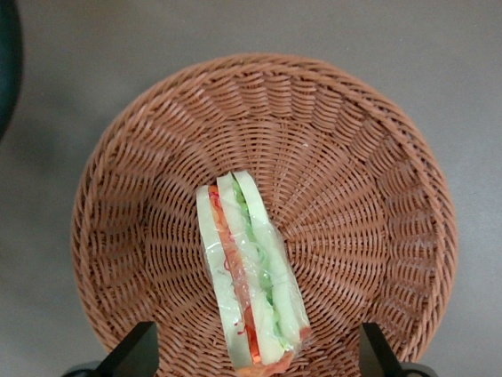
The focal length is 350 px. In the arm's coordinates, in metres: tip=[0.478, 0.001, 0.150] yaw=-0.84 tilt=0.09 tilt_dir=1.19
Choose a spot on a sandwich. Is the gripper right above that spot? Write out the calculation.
Sandwich: pixel (253, 276)
Going straight down, the gripper lands at: (269, 297)
Gap right in the picture: about -0.011 m
Gap up in the picture: about 0.011 m
Picture right, in the arm's axes = (cos(yaw), sin(yaw)) = (cos(-0.84), sin(-0.84)) = (0.667, -0.745)
Picture up, in the arm's axes = (-sin(yaw), cos(yaw)) = (0.745, 0.667)
Move = gap right * picture right + gap up * picture up = -0.011 * (0.667, -0.745) + 0.011 * (0.745, 0.667) = (0.001, 0.016) m
Goal = tip + move = (0.478, 0.001) + (0.001, 0.016) = (0.479, 0.017) m
Distance to move = sqrt(0.001^2 + 0.016^2) = 0.016 m
Lined up (within 0.02 m)? 0.016 < 0.02, so yes
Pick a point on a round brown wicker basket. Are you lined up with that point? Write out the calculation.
Round brown wicker basket: pixel (373, 178)
Going straight down, the gripper lands at: (269, 297)
Gap right in the picture: about 0.083 m
Gap up in the picture: about 0.073 m
Picture right, in the arm's axes = (cos(yaw), sin(yaw)) = (cos(-0.84), sin(-0.84)) = (0.667, -0.745)
Picture up, in the arm's axes = (-sin(yaw), cos(yaw)) = (0.745, 0.667)
Move = gap right * picture right + gap up * picture up = 0.083 * (0.667, -0.745) + 0.073 * (0.745, 0.667) = (0.110, -0.013) m
Goal = tip + move = (0.478, 0.001) + (0.110, -0.013) = (0.588, -0.012) m
Distance to move = sqrt(0.110^2 + (-0.013)^2) = 0.111 m
Lined up (within 0.02 m)? 0.111 >= 0.02, so no
